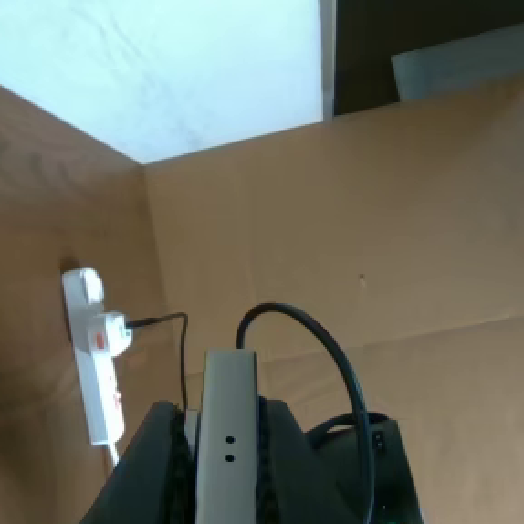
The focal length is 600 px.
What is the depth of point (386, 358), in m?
1.03
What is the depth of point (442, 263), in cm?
102.7
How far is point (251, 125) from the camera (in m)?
1.02
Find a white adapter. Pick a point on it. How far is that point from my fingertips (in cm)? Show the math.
Where the fingertips would meet: at (216, 433), depth ≈ 9.5 cm
White adapter: at (101, 335), depth ≈ 67.9 cm
Forward = object depth - fingertip depth = 67.9 - 9.5 = 58.4 cm
Right of the fingertips ≈ -13.8 cm
Down from the fingertips ≈ 9.4 cm
Distance = sqrt(forward^2 + right^2 + down^2) = sqrt(58.4^2 + (-13.8)^2 + 9.4^2) = 60.7 cm
